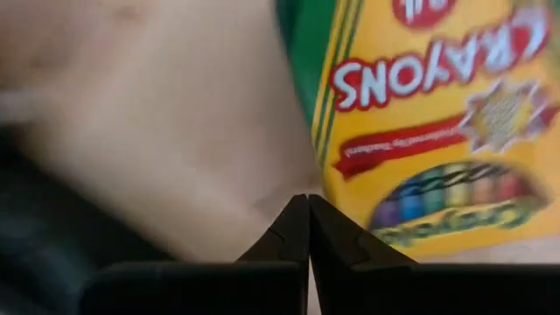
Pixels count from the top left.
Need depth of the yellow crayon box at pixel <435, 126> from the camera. 8.3 centimetres.
